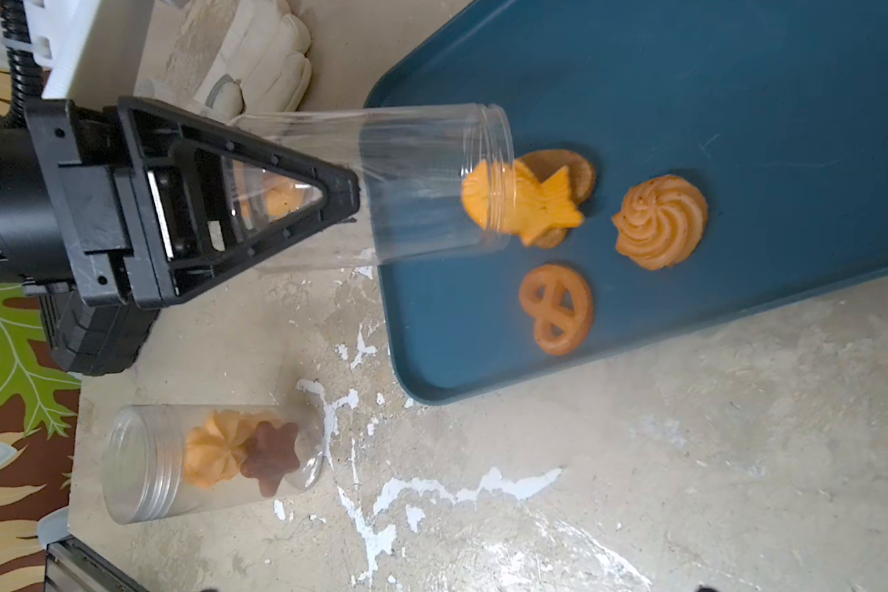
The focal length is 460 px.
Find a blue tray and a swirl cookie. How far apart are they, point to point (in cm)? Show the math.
Blue tray: pixel (796, 84), depth ≈ 20.0 cm
Swirl cookie: pixel (661, 219), depth ≈ 21.5 cm
Offset in the image plane ≈ 7.2 cm
Depth offset = 21.5 - 20.0 = 1.5 cm
Straight-line distance = √(offset in the image plane² + depth offset²) = √(7.2² + 1.5²) = 7.4 cm
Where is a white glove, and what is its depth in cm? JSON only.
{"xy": [260, 54], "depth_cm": 41.8}
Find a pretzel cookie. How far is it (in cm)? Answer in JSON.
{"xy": [556, 305], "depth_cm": 25.0}
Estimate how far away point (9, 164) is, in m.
0.17
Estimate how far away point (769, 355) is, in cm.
20.2
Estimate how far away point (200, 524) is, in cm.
44.5
